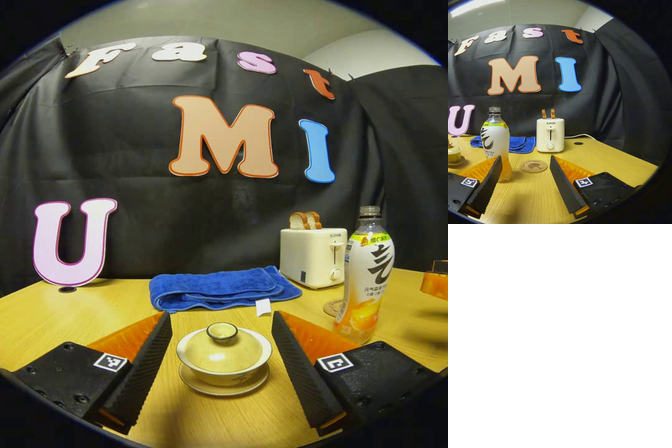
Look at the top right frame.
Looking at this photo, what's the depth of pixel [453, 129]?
40.7cm

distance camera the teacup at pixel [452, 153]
12.3cm

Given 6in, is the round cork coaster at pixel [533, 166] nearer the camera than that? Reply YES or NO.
NO

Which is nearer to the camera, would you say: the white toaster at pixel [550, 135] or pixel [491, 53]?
the white toaster at pixel [550, 135]

